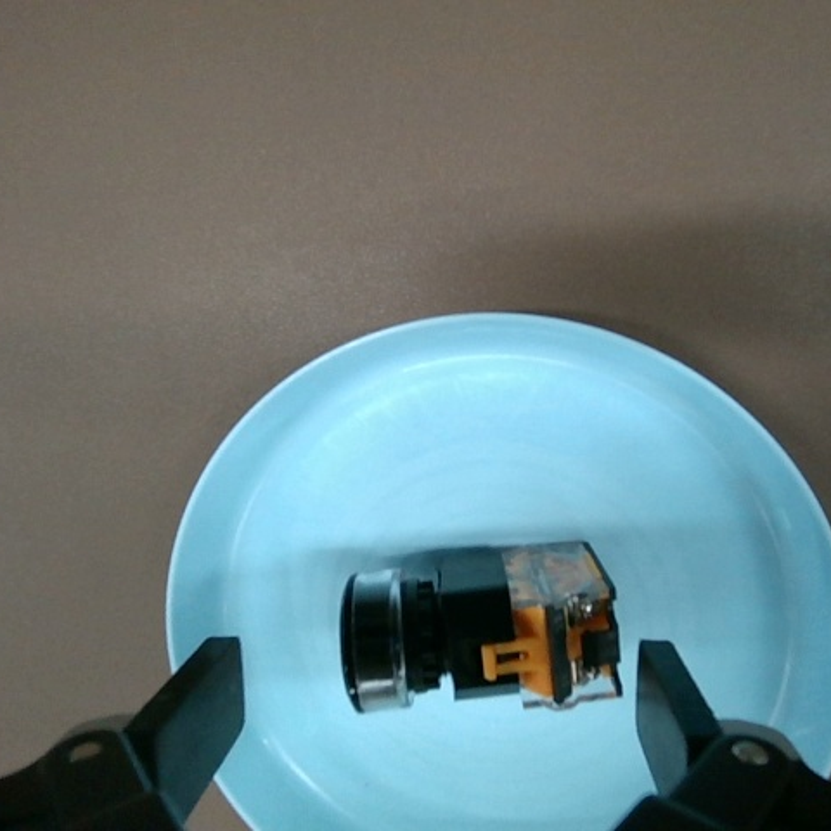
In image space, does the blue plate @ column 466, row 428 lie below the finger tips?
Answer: No.
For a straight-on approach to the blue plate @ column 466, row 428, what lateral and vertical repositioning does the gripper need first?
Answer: 0.6 cm to the right / 5.9 cm up.
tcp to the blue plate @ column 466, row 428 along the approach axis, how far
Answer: ~2.0 cm.
